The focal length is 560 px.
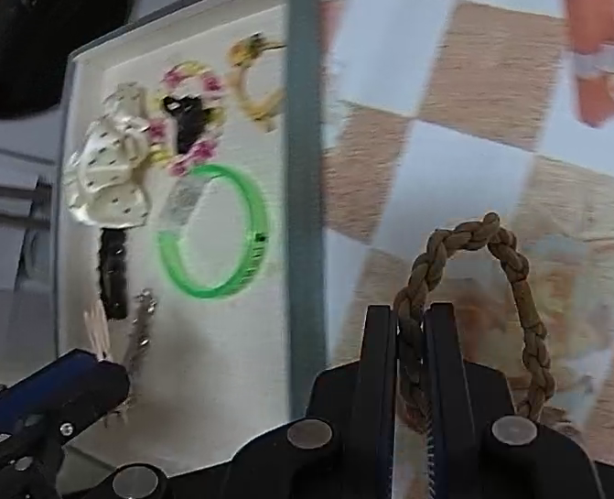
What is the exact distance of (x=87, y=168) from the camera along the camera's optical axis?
321 mm

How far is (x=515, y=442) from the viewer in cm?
7.5

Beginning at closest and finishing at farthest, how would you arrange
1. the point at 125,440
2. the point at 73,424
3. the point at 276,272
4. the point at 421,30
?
the point at 73,424 < the point at 421,30 < the point at 276,272 < the point at 125,440

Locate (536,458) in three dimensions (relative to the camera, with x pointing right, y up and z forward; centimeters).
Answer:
(3.1, -3.1, 7.1)

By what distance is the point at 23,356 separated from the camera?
78.0cm

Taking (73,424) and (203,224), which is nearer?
(73,424)

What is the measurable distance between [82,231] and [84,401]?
0.216 metres

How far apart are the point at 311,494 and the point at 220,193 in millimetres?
262

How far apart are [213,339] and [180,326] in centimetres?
2.8

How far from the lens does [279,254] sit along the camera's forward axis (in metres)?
0.299

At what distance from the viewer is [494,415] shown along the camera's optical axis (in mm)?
87

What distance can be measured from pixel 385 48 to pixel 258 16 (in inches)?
3.61

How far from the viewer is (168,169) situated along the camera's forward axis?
345 millimetres

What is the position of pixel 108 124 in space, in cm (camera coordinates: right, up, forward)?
(-12.3, 7.2, 32.3)

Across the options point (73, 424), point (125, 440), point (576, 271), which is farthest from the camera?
point (125, 440)

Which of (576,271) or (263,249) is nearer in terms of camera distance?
(576,271)

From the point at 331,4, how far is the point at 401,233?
138mm

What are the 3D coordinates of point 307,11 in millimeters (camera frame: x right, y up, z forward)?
(-2, 128, 286)

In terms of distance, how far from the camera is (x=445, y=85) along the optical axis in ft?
0.843

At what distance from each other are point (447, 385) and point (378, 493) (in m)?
0.026

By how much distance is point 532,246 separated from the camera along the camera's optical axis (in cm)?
23.0

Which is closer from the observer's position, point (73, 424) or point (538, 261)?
point (73, 424)

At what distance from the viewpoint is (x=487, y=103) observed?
0.245 meters
